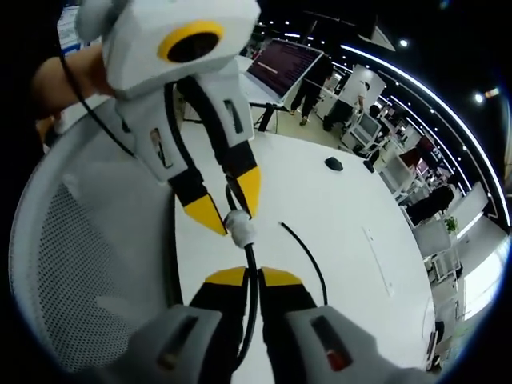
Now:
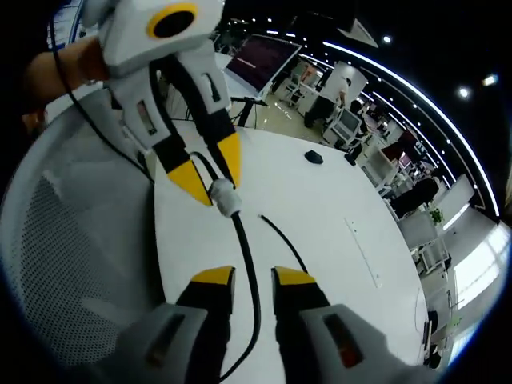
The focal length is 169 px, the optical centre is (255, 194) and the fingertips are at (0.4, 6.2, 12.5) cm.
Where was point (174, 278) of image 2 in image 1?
[189, 277]
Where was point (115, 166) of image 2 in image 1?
[132, 167]
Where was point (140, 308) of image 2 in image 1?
[156, 304]
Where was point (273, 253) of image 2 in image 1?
[291, 260]
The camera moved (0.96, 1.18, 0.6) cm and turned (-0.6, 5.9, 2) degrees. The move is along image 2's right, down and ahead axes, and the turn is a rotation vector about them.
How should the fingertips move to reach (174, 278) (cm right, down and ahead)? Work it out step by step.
Same point in image 1: (189, 277)
Lens distortion: too large to triangulate
Depth by eye ≈ 23.1 cm
Right of the camera ≈ -13.5 cm
Down from the camera ≈ 14.1 cm
Offset = (right, down, depth) - fingertips = (-13.5, 14.1, 23.1) - (0.4, 6.2, 12.5) = (-13.9, 7.9, 10.6) cm
If I closed now, would that point be between the fingertips? no
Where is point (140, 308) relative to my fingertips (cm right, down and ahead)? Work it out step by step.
Same point in image 1: (156, 304)
Lens distortion: too large to triangulate
Depth by eye ≈ 16.2 cm
Right of the camera ≈ -17.0 cm
Down from the camera ≈ 16.9 cm
Offset = (right, down, depth) - fingertips = (-17.0, 16.9, 16.2) - (0.4, 6.2, 12.5) = (-17.4, 10.7, 3.7) cm
If I closed now, would that point be between the fingertips? no
